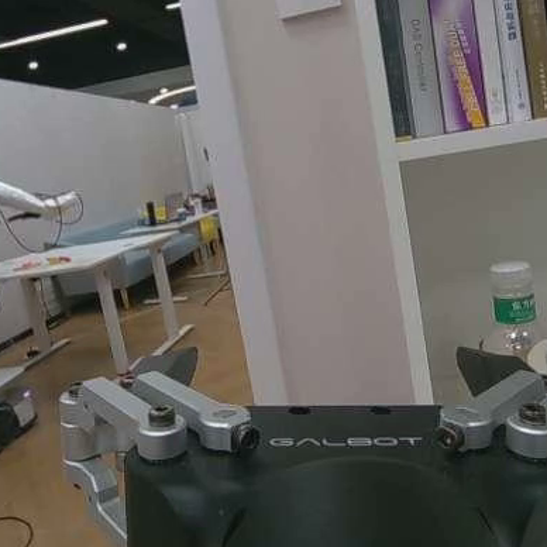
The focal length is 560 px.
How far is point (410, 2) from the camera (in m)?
0.57
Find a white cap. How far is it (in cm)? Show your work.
Position in the image: (512, 275)
Edges: (491, 276), (532, 276)
Size in the image = 532 − 491 = 41 px
Physical size ≈ 4.0 cm
Distance from the camera = focal length × physical size / size in the image = 560 × 4.0 / 41 = 54.6 cm
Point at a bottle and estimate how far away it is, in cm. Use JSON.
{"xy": [518, 336], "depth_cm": 55.7}
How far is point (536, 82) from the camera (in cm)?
53.7
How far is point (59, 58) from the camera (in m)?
6.42
